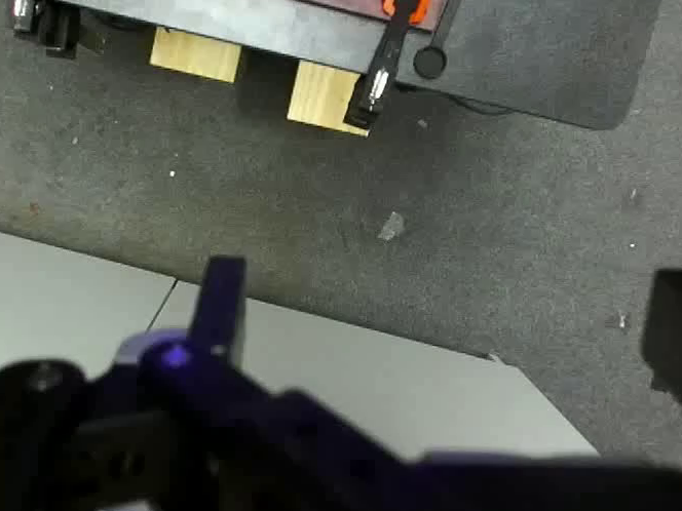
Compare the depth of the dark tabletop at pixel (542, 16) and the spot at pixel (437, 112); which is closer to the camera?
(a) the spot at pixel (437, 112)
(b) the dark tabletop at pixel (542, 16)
b
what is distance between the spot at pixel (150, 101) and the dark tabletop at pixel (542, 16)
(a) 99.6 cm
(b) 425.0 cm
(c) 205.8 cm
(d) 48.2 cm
a
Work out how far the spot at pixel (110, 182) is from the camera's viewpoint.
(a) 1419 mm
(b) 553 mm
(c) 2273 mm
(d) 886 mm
a
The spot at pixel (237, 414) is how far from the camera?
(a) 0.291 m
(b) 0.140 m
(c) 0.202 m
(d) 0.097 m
d
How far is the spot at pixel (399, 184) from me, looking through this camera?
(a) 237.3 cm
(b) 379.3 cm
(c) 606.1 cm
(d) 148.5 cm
d
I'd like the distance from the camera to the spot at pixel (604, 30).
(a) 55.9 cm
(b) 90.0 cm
a
